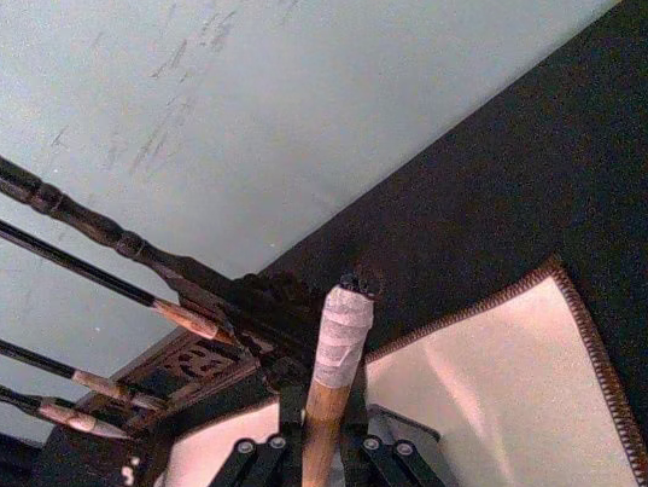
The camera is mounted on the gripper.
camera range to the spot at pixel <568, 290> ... 219 mm.
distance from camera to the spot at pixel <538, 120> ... 293 mm.
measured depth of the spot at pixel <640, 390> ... 185 mm.
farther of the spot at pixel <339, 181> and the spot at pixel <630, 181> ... The spot at pixel <339, 181>.
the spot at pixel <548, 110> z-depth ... 291 mm.
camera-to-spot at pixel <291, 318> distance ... 273 mm.
